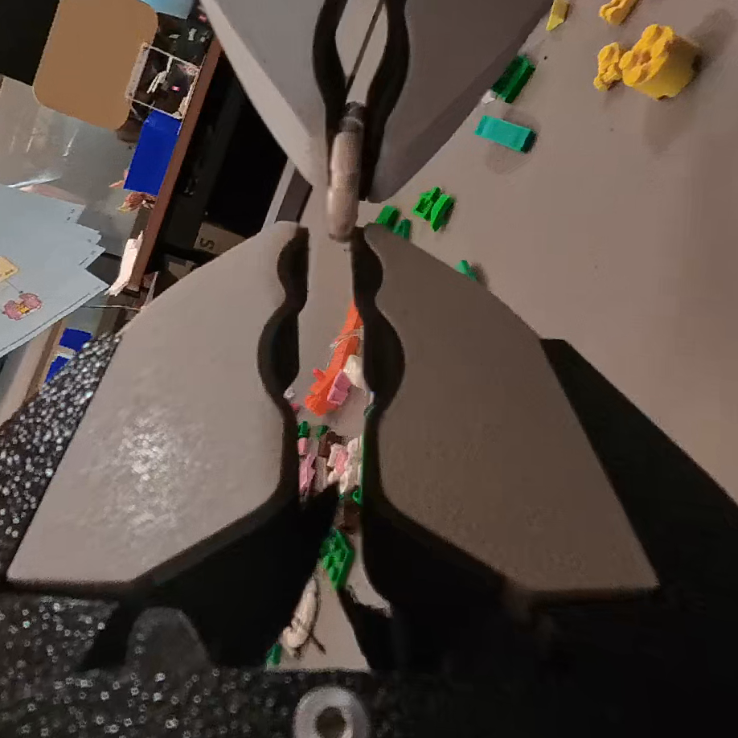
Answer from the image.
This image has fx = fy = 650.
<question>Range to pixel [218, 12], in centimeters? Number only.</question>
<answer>10.0</answer>
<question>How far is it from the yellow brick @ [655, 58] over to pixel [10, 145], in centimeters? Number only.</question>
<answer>420.5</answer>
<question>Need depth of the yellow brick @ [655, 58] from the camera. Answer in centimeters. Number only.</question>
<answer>15.6</answer>
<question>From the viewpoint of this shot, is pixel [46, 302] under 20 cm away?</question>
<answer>Nope.</answer>
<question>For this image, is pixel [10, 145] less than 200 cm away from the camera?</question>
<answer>Nope.</answer>
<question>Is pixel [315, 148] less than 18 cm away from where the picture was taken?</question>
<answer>Yep.</answer>
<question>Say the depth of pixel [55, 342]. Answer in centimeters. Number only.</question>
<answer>44.8</answer>
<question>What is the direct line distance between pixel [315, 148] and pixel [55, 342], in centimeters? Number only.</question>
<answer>39.5</answer>
